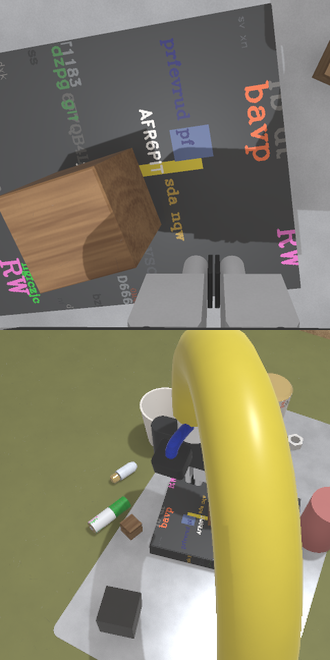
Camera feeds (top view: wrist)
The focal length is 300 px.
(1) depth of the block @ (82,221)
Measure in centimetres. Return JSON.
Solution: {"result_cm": 11.9}
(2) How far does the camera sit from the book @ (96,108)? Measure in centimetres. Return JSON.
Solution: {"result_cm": 15.3}
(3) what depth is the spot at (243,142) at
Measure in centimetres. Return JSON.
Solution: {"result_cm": 14.0}
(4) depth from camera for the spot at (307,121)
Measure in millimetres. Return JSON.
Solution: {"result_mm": 155}
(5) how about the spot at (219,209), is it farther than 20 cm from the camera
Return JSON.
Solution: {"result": false}
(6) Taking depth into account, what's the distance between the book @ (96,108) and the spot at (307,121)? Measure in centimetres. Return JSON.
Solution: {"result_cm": 11.0}
